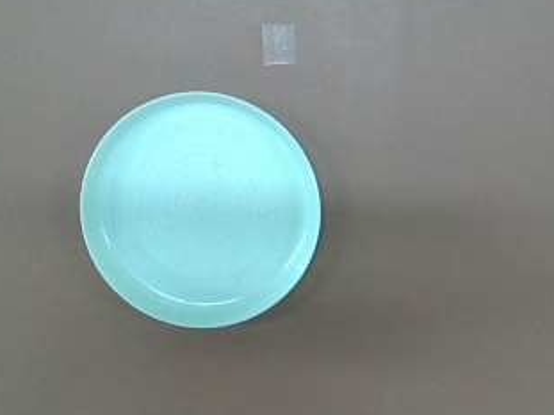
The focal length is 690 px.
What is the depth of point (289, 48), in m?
0.519
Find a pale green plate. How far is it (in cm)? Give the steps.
Position in the image: (200, 205)
Edge pixels: (81, 210), (319, 210)
Size in pixels = 319 - 81 = 238 px
Real size: about 18.4 cm
Depth = focal length * real size / size in pixels = 690 * 18.4 / 238 = 53.3 cm
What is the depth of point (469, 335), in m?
0.564
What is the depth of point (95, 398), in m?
0.574
